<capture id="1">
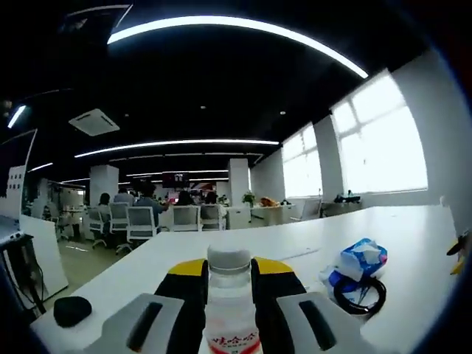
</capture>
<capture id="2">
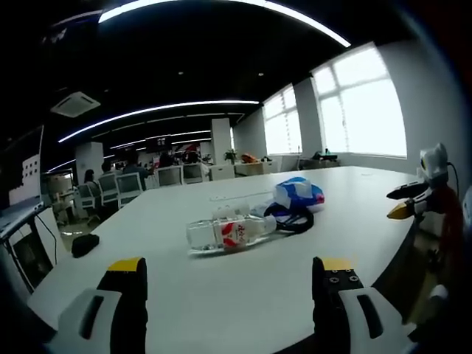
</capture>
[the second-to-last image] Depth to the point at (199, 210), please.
Around 251 cm.
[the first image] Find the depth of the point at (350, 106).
About 215 cm from the camera.
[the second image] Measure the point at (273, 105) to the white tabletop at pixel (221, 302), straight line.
roughly 528 cm
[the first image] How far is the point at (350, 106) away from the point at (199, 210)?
roughly 356 cm
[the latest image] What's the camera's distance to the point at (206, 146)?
Estimated at 557 cm.
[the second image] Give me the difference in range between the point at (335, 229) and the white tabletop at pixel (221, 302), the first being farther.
14 cm more distance.
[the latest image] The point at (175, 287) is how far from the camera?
18 cm.
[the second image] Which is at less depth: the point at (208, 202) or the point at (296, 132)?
The point at (208, 202) sits closer.
